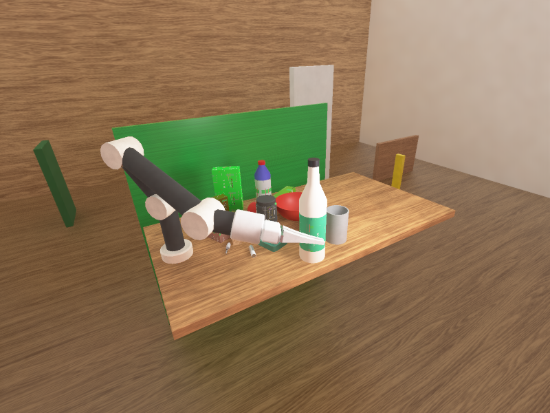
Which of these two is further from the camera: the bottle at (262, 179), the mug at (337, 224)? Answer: the bottle
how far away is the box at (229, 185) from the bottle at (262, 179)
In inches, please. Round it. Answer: 6 inches
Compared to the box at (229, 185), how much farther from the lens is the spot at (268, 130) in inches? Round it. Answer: 14 inches
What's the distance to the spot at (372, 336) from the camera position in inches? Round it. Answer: 58 inches
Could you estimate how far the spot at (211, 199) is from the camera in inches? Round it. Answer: 26 inches
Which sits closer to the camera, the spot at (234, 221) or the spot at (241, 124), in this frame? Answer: the spot at (234, 221)
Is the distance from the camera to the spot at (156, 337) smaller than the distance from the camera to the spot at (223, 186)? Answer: no
